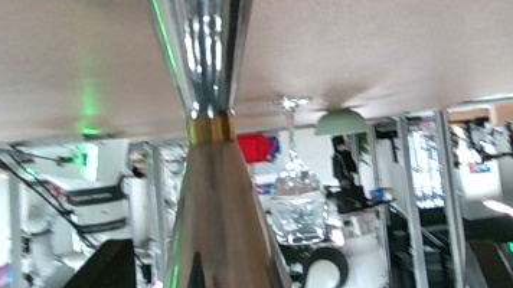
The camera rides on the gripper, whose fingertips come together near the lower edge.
Relative to the gripper, the jigger at pixel (209, 187) is on the left.
In the wrist camera frame, the gripper points at the jigger at pixel (209, 187) by going up.
